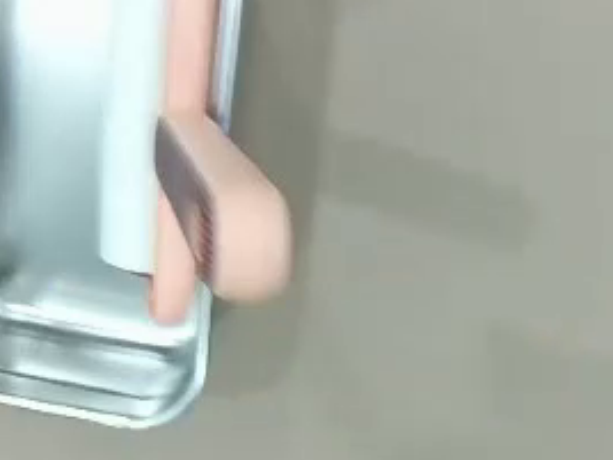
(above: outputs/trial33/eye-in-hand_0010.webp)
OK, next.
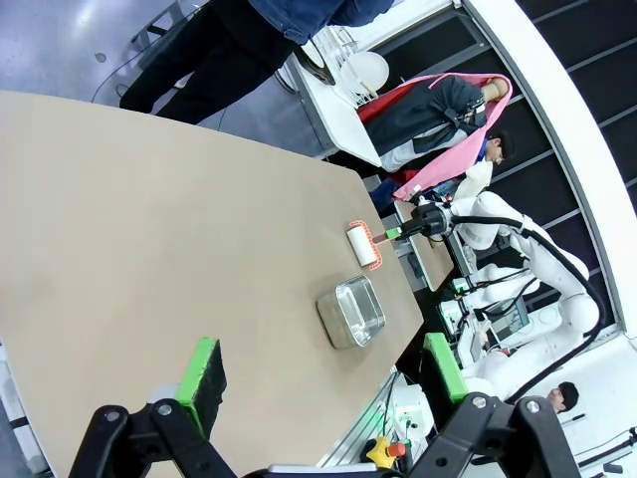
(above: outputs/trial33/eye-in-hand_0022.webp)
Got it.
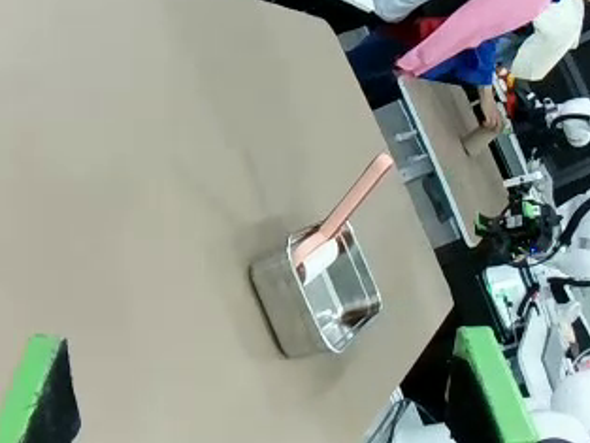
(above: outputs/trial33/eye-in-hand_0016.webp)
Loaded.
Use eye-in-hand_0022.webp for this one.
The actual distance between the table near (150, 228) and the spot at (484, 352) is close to 287.4 cm.
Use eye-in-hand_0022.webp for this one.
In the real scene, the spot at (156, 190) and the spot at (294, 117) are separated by 311.2 cm, point to point.
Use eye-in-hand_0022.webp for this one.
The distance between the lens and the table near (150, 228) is 42.7 cm.
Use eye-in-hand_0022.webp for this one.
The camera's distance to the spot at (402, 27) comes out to 435.1 cm.
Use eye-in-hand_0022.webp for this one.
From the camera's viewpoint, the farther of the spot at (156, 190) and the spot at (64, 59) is the spot at (64, 59).
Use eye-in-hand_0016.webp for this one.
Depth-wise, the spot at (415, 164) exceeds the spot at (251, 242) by 149.1 cm.
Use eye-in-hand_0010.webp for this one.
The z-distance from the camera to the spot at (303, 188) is 32.4 cm.
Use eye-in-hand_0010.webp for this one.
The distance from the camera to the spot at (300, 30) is 30.9 cm.
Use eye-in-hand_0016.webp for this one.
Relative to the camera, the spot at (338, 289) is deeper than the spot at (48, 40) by 28.2 cm.
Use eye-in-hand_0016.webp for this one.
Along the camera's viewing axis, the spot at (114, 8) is 64.5 cm out.
